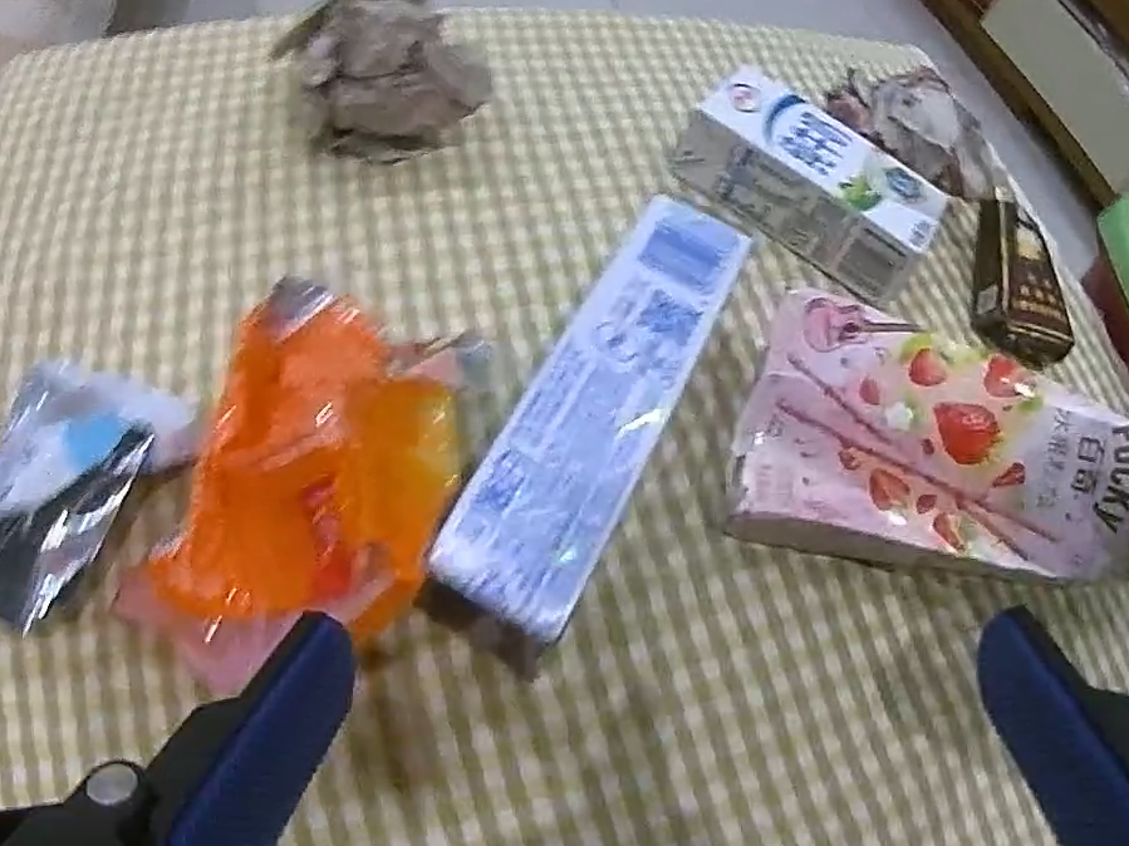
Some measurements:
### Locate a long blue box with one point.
(594,416)

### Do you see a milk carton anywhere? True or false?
true

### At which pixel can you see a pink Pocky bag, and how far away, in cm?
(927,447), 24 centimetres

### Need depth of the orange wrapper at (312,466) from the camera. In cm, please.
Approximately 16 centimetres.

